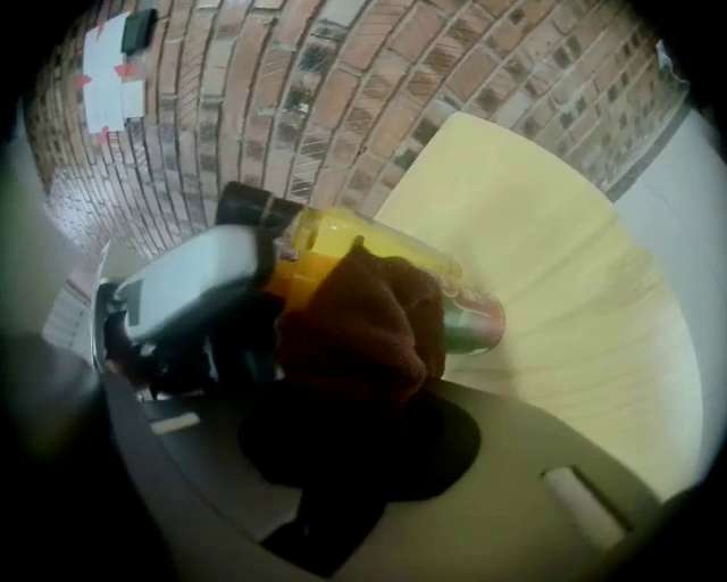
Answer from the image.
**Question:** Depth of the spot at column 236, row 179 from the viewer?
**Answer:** ~31.7 cm

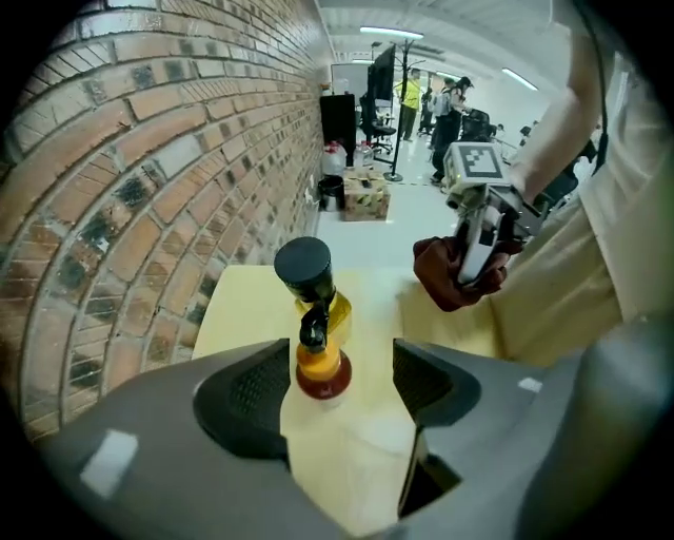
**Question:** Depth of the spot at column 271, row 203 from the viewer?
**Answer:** ~60.6 cm

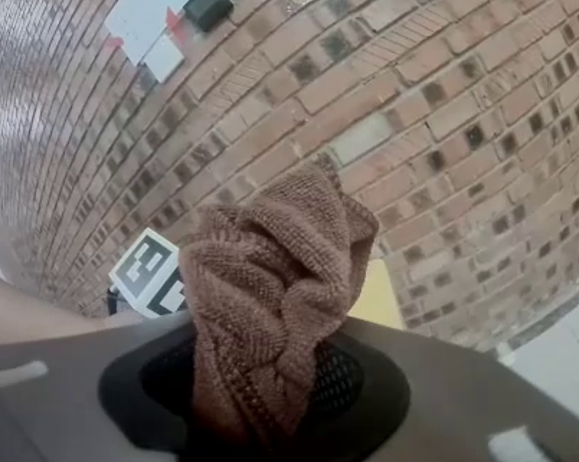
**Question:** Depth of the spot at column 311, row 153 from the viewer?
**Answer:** ~43.5 cm

